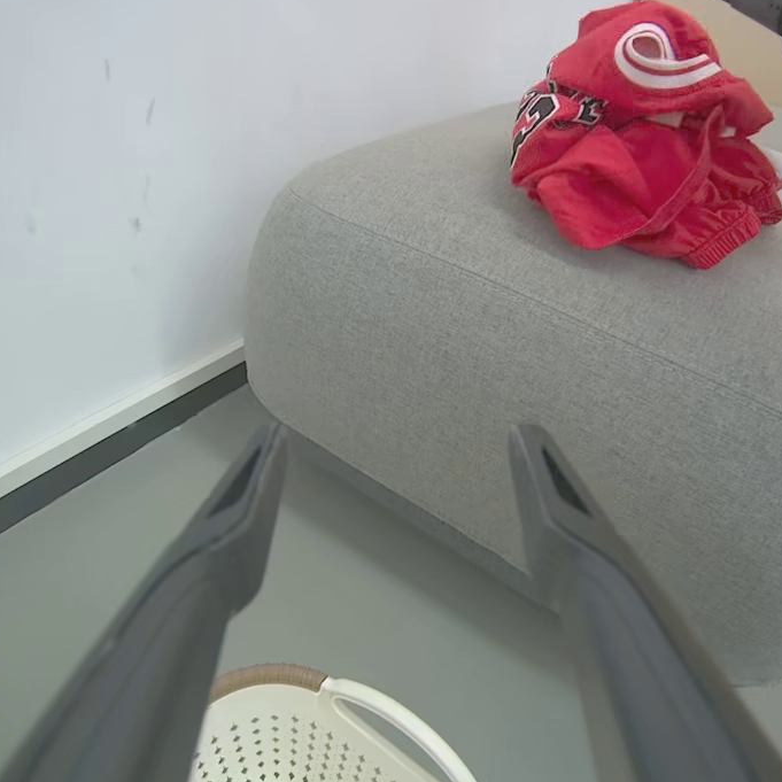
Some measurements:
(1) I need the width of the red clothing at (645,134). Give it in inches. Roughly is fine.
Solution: 6
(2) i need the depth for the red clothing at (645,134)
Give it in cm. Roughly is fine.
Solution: 37
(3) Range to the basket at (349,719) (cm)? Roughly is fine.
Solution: 34
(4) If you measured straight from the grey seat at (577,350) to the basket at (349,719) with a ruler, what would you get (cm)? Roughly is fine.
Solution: 28
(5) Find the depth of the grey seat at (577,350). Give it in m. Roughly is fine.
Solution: 0.37
